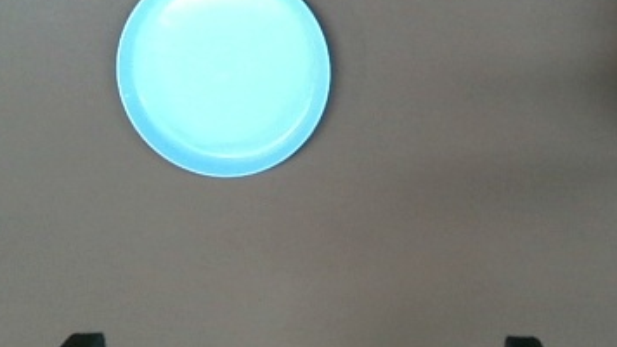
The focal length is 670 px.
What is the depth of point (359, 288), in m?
0.635
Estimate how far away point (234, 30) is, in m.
0.589
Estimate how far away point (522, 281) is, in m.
0.634
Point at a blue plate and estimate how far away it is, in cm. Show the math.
Position in the image: (224, 56)
Endpoints: (116, 70), (330, 70)
Apparent span = 330 - 116 = 214 px
Actual span: about 18.7 cm
Distance = focal length * actual span / apparent span = 670 * 18.7 / 214 = 58.5 cm
